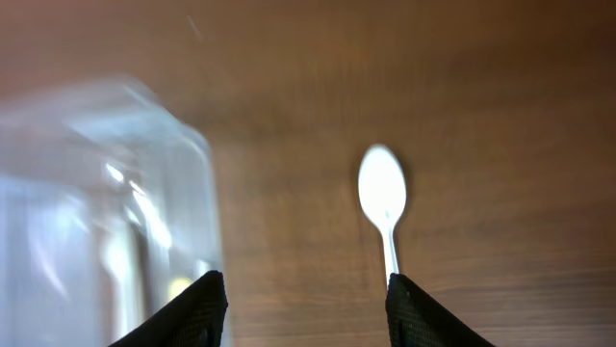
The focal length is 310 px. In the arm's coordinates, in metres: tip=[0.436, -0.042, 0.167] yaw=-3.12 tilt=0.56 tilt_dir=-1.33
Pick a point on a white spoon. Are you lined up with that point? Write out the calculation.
White spoon: pixel (381, 184)
Going straight down, the gripper lands at: (333, 236)
Gap right in the picture ≈ 0.041 m
Gap up in the picture ≈ 0.044 m
Picture right, in the arm's axes = (cos(yaw), sin(yaw)) = (cos(-3.12), sin(-3.12)) = (-1.000, -0.022)
Picture up, in the arm's axes = (-sin(yaw), cos(yaw)) = (0.022, -1.000)
Move = gap right × picture right + gap up × picture up = 0.041 × (-1.000, -0.022) + 0.044 × (0.022, -1.000) = (-0.040, -0.045) m
New position = tip + move = (0.436, -0.042) + (-0.040, -0.045) = (0.396, -0.087) m
Length of the move = √((-0.040)² + (-0.045)²) = 0.060 m
Lined up (within 0.02 m)? 0.060 ≥ 0.02, so no
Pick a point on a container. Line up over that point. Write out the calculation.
Container: pixel (110, 236)
Going straight down, the gripper lands at: (333, 236)
Gap right in the picture ≈ -0.221 m
Gap up in the picture ≈ -0.006 m
Picture right, in the arm's axes = (cos(yaw), sin(yaw)) = (cos(-3.12), sin(-3.12)) = (-1.000, -0.022)
Picture up, in the arm's axes = (-sin(yaw), cos(yaw)) = (0.022, -1.000)
Move = gap right × picture right + gap up × picture up = -0.221 × (-1.000, -0.022) + (-0.006) × (0.022, -1.000) = (0.221, 0.011) m
New position = tip + move = (0.436, -0.042) + (0.221, 0.011) = (0.657, -0.031) m
Length of the move = √(0.221² + 0.011²) = 0.221 m
Lined up before the move (within 0.02 m)? 0.221 ≥ 0.02, so no
